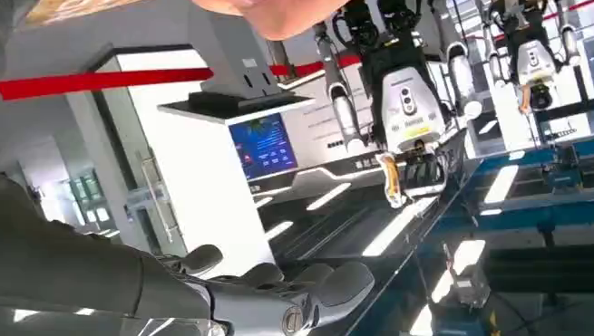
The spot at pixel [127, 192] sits 3.5 meters from the camera.
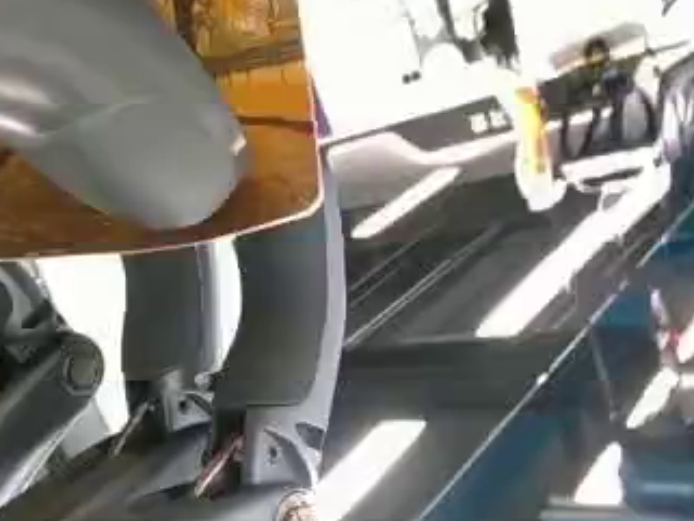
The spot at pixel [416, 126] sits 7.6 meters from the camera.
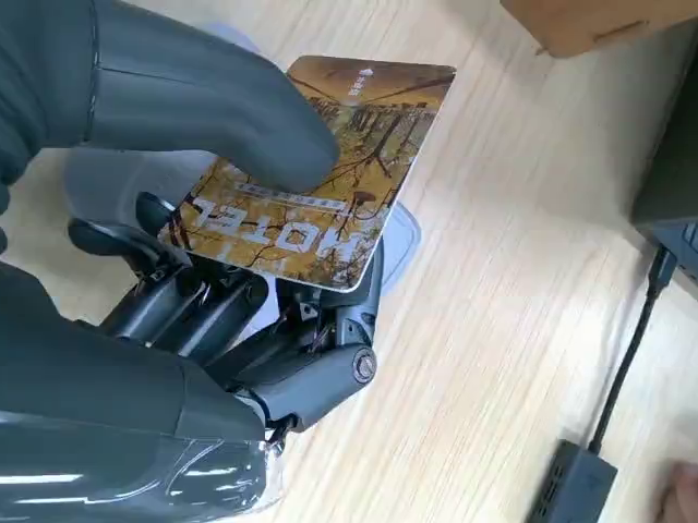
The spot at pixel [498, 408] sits 0.3 meters from the camera.
